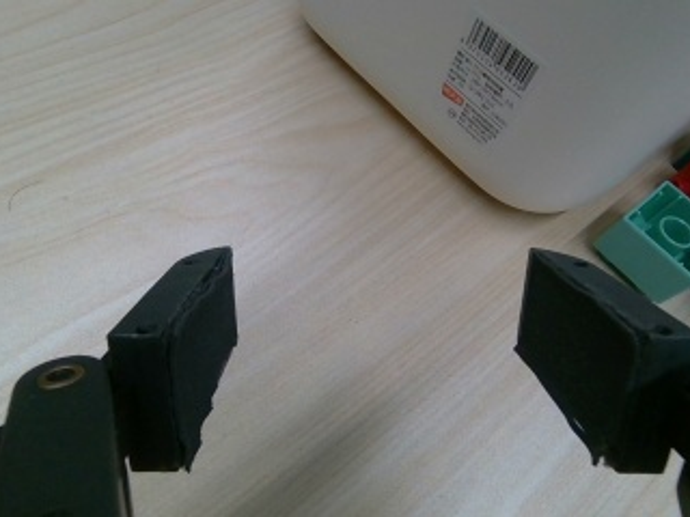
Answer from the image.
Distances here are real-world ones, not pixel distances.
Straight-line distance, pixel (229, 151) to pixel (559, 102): 4.6 in.
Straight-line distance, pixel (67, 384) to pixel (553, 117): 5.5 in.
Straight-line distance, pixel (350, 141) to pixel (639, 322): 5.6 in.
